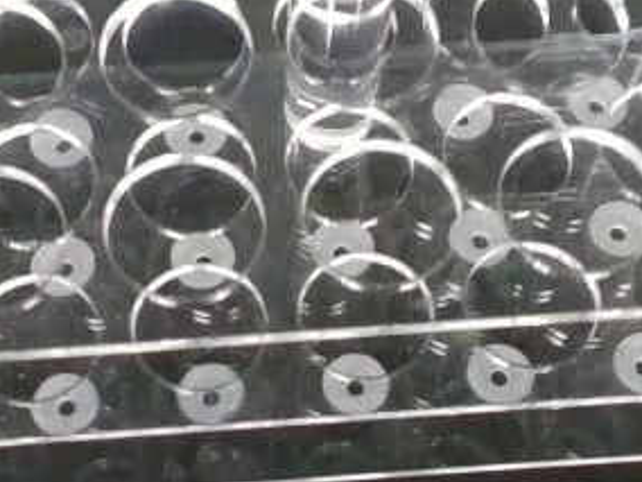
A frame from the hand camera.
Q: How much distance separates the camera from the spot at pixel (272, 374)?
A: 227 mm
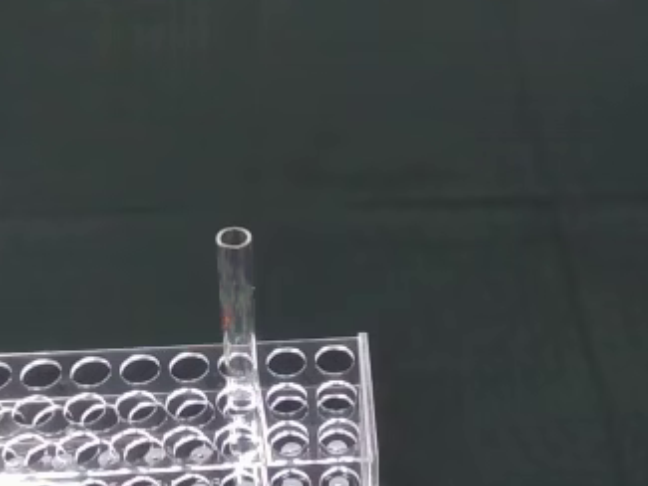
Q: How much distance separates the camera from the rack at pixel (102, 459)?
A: 586 mm
